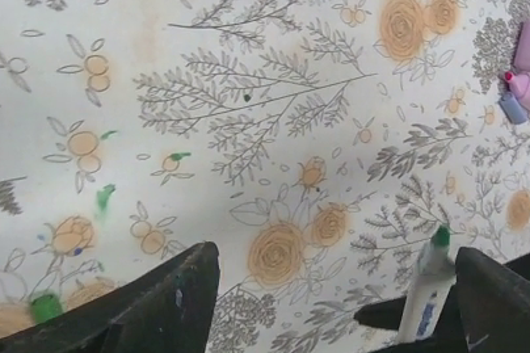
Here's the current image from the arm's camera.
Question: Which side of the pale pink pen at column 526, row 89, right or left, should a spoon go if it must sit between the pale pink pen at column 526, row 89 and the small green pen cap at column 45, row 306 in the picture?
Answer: left

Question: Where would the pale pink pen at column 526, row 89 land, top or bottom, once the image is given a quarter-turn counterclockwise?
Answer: top

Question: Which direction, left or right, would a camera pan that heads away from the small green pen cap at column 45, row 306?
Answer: right

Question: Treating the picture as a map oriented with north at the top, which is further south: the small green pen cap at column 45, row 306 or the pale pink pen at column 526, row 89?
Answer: the small green pen cap

